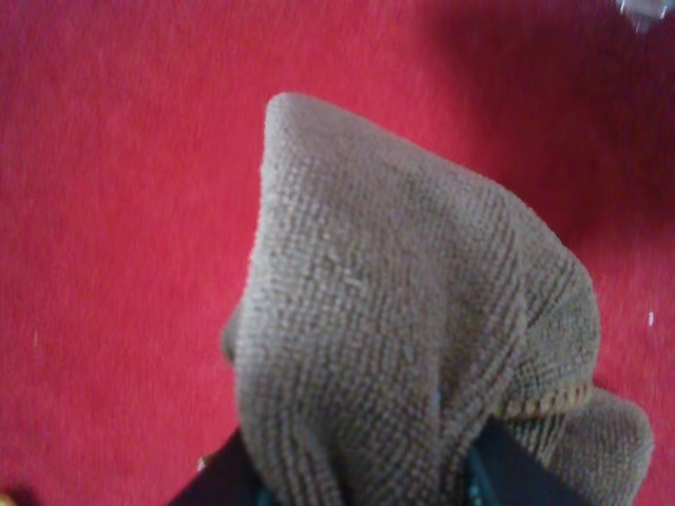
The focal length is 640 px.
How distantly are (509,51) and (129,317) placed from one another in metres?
0.21

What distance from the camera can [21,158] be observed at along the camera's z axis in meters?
0.29

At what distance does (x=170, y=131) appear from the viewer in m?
0.28

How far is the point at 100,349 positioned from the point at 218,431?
6.9 centimetres

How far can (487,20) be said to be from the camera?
0.26m

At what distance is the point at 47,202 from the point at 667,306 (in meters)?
0.27

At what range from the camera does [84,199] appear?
0.964ft

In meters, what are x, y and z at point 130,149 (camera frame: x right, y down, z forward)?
(-0.092, -0.045, 0.287)

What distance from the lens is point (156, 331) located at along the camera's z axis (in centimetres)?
30.3

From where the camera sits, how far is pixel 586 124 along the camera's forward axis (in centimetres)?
26.0

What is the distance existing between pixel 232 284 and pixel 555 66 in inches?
6.50

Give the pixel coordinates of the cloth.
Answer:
(410, 315)

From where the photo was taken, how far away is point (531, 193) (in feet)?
0.88

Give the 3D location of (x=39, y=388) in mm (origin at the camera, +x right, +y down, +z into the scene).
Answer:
(-144, 67, 314)

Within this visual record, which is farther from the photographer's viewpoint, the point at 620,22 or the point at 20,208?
the point at 20,208

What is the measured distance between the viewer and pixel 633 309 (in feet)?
0.89
